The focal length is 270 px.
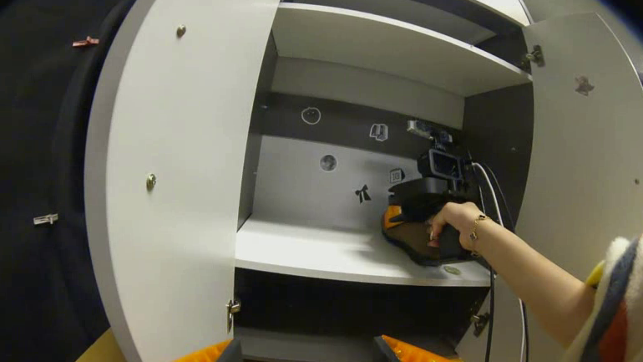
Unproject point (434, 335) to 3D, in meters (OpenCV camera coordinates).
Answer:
(0.249, 0.356, 0.437)

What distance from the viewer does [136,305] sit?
0.356 ft

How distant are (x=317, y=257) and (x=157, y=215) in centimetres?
29.5

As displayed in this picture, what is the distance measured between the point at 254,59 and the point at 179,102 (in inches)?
7.41

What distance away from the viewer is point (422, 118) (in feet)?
2.039

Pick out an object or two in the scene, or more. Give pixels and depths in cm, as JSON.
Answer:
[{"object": "cabinet", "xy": [172, 163], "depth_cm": 15.0}]

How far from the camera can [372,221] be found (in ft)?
2.087

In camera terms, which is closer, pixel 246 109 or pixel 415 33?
pixel 246 109

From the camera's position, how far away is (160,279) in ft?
0.461

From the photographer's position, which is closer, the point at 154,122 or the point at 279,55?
the point at 154,122

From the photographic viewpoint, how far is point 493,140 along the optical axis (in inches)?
19.69

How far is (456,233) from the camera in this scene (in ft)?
1.101

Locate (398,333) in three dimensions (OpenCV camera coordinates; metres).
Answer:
(0.167, 0.346, 0.448)

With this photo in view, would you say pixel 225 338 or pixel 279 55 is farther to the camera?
pixel 279 55

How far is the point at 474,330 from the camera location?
356 millimetres

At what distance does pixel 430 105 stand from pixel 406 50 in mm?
206

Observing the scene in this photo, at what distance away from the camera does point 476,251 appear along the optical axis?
30.0 centimetres

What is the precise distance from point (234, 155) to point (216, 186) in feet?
0.205
